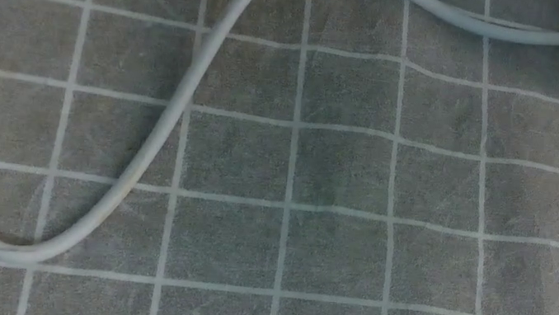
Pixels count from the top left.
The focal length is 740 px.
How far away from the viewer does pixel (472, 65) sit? 0.373 m.
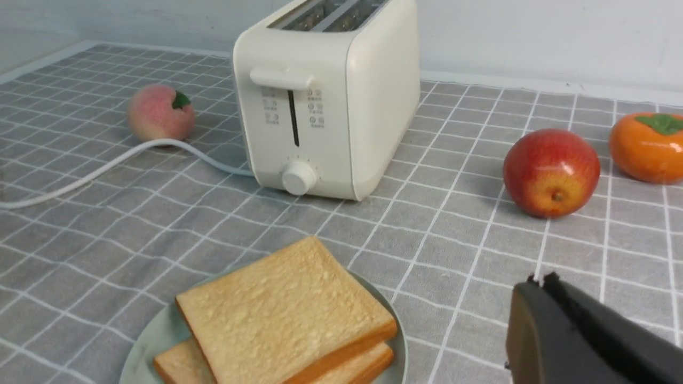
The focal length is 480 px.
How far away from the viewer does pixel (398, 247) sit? 0.428 m.
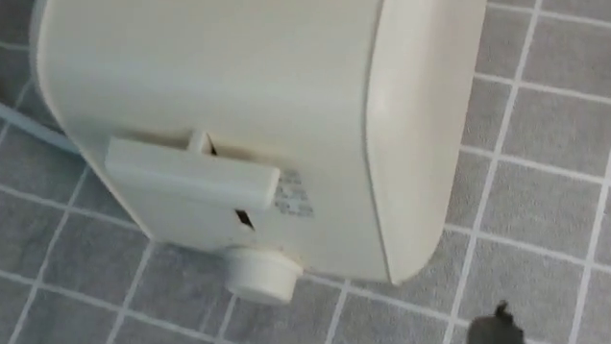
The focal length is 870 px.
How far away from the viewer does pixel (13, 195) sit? 0.434 m.
